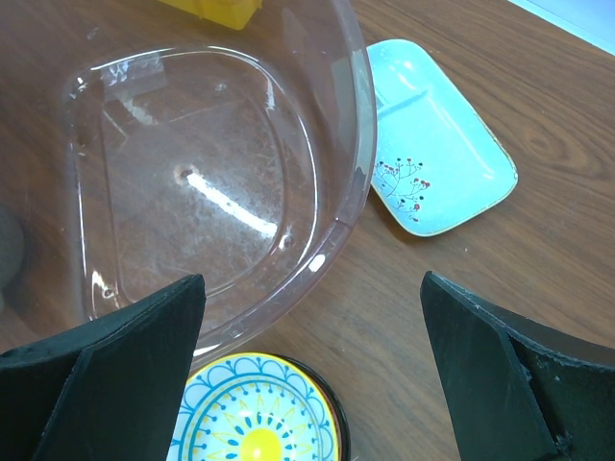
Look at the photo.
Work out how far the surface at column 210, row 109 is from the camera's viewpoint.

42.7 cm

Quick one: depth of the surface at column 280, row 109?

42.2 cm

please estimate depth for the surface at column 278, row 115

42.0 cm

